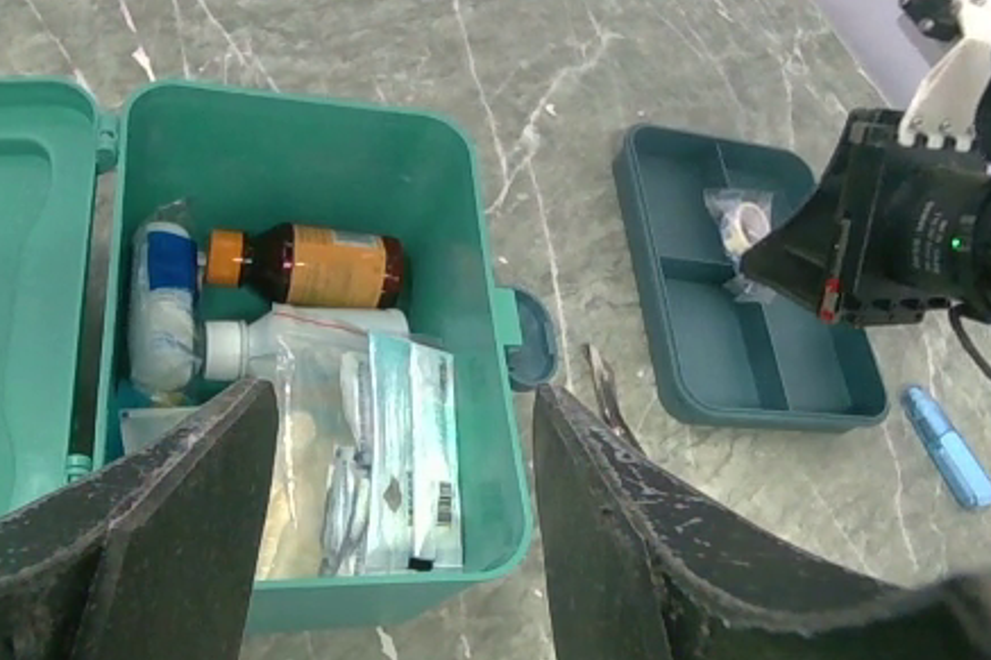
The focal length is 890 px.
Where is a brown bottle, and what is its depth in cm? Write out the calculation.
Position in the image: (295, 264)
Endpoints: (210, 253), (399, 278)
Apparent span = sqrt((399 - 210)^2 + (278 - 253)^2) = 191 px
Physical span ≈ 9.7 cm
Depth = focal length * physical span / apparent span = 890 * 9.7 / 191 = 45.2 cm
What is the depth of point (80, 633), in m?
0.068
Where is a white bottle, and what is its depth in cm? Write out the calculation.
Position in the image: (230, 343)
Endpoints: (205, 354), (400, 311)
Apparent span = sqrt((400 - 205)^2 + (354 - 311)^2) = 200 px
Physical span ≈ 9.9 cm
Depth = focal length * physical span / apparent span = 890 * 9.9 / 200 = 44.1 cm
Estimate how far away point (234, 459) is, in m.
0.117
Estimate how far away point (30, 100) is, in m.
0.375
